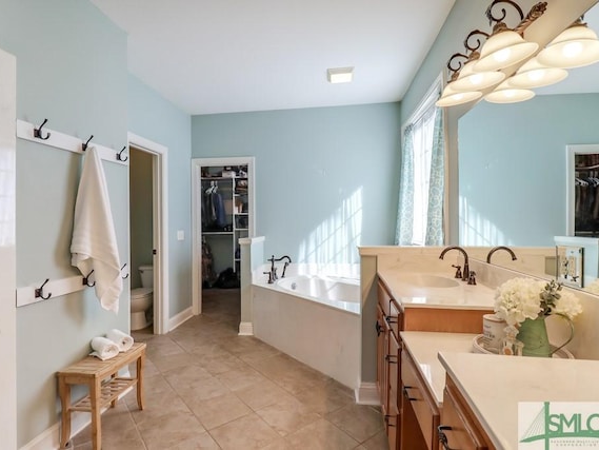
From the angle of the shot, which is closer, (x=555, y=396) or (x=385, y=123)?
(x=555, y=396)

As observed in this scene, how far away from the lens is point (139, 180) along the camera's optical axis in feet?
13.5

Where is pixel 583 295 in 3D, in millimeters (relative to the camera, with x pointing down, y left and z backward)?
(216, -871, -932)

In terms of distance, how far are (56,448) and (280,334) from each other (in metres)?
1.76

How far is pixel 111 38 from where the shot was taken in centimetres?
216

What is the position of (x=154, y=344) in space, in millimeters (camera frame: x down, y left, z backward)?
(1235, 1512, -3102)

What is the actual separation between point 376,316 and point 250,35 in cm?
232

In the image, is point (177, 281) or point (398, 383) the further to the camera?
point (177, 281)

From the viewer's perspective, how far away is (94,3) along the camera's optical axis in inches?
77.9

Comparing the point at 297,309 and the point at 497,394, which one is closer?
the point at 497,394

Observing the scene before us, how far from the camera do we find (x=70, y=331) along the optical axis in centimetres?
180

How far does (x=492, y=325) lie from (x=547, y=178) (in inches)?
23.9

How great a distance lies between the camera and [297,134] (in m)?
3.94

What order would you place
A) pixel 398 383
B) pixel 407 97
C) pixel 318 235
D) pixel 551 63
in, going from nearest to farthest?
pixel 551 63
pixel 398 383
pixel 407 97
pixel 318 235

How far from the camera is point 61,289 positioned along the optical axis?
174 centimetres

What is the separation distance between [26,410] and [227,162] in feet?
10.2

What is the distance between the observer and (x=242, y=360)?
2.73m

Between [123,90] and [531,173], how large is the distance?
2678 mm

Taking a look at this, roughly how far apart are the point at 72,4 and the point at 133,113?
1147 millimetres

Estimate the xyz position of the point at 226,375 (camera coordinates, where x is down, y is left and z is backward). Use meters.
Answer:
(1.24, 0.60, -2.47)

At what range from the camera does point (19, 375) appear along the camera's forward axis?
150cm

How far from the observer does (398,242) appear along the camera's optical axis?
350 centimetres

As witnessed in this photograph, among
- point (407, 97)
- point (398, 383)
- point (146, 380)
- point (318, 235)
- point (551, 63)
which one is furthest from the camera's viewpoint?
point (318, 235)
